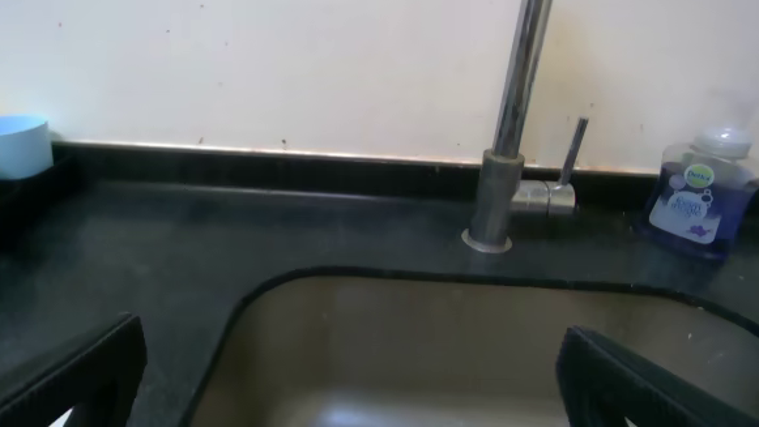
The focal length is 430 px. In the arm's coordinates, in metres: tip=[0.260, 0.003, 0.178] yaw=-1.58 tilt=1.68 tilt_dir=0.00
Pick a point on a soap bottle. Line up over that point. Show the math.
Soap bottle: pixel (704, 199)
Where the gripper would land: below the image
Gap right in the image ~ 0.299 m
Gap up in the image ~ 0.289 m
Image right, in the arm's axes = (cos(yaw), sin(yaw)) = (cos(-1.58), sin(-1.58)) = (-0.009, -1.000)
Image up, in the arm's axes = (-sin(yaw), cos(yaw)) = (1.000, -0.009)
Move = gap right * image right + gap up * image up = 0.299 * (-0.009, -1.000) + 0.289 * (1.000, -0.009) = (0.286, -0.302) m
Target = tip + move = (0.260, 0.003) + (0.286, -0.302) = (0.546, -0.299) m
Length of the move = sqrt(0.286**2 + (-0.302)**2) = 0.416 m
Already lined up (within 0.02 m)? 0.416 >= 0.02, so no
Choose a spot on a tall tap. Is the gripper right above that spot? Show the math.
Tall tap: pixel (521, 102)
Where the gripper would land: below the image
Gap right in the image ~ 0.116 m
Gap up in the image ~ 0.286 m
Image right, in the arm's axes = (cos(yaw), sin(yaw)) = (cos(-1.58), sin(-1.58)) = (-0.009, -1.000)
Image up, in the arm's axes = (-sin(yaw), cos(yaw)) = (1.000, -0.009)
Move = gap right * image right + gap up * image up = 0.116 * (-0.009, -1.000) + 0.286 * (1.000, -0.009) = (0.285, -0.119) m
Target = tip + move = (0.260, 0.003) + (0.285, -0.119) = (0.545, -0.116) m
Length of the move = sqrt(0.285**2 + (-0.119)**2) = 0.309 m
Lined up (within 0.02 m)? 0.309 >= 0.02, so no
